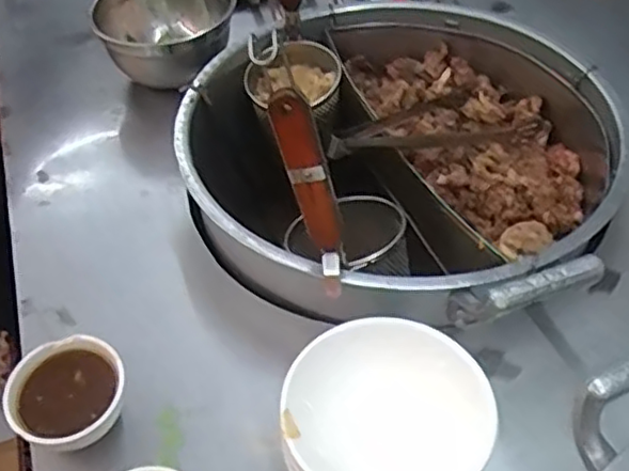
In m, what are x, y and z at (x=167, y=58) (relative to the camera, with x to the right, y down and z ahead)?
(-0.181, -0.218, 0.835)

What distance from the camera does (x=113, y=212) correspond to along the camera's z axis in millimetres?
770

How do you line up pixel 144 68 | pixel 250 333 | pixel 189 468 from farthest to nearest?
pixel 144 68 > pixel 250 333 > pixel 189 468

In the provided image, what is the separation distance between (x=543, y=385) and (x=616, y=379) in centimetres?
19.5

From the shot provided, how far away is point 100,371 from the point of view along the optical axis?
57.9cm

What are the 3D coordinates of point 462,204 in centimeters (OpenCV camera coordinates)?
(16.6, -3.6, 80.3)

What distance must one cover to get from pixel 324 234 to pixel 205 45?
374 millimetres

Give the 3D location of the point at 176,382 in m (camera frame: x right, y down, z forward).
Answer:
(-0.128, 0.136, 0.638)

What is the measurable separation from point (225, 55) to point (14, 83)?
1.030 feet

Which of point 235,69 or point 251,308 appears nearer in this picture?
point 251,308

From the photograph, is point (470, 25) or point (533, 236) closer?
point (533, 236)

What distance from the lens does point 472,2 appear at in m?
1.023

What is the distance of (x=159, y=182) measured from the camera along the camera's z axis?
2.585 ft

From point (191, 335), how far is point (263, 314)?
2.87 inches

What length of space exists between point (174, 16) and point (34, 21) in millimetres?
220

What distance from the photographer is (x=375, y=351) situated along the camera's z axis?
527 millimetres

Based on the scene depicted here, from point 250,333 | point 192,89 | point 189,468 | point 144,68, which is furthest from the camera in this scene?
point 144,68

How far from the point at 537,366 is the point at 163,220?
410 mm

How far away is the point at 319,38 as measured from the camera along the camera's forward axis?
91.0 cm

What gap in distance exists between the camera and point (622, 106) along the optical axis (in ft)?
2.639

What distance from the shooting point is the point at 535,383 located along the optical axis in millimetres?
623

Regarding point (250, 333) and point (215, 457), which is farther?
point (250, 333)

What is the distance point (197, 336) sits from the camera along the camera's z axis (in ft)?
2.214
